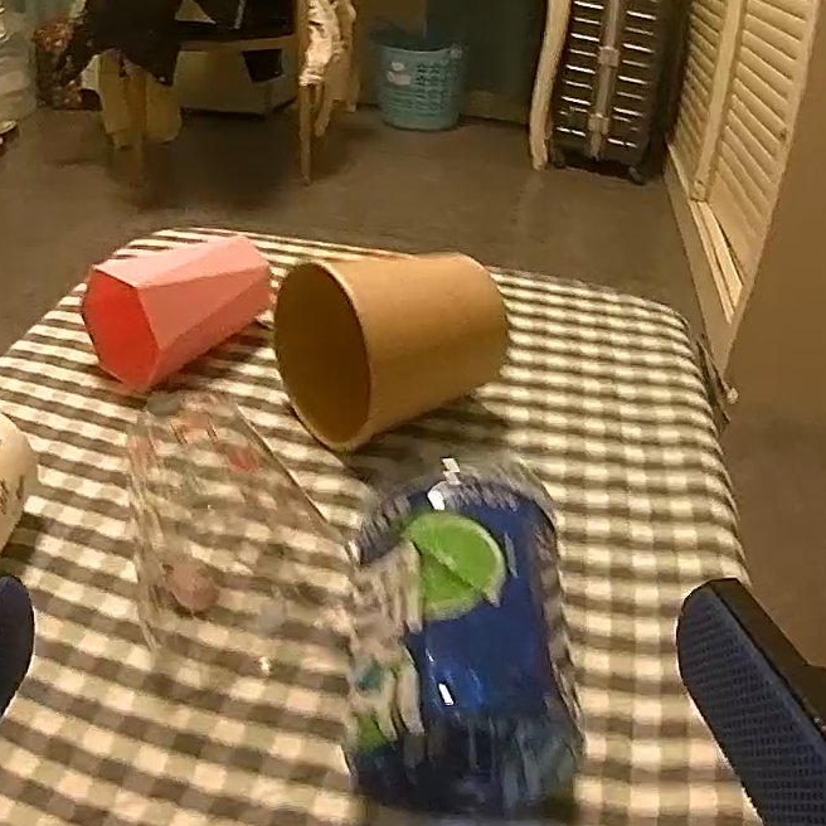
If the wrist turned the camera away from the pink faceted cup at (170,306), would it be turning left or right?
Right.

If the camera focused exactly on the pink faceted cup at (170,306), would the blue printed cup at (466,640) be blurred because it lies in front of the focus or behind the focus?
In front of the focus.

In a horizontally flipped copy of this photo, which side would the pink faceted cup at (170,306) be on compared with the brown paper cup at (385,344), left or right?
Right.

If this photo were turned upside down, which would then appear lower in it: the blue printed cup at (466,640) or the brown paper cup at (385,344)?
The brown paper cup.

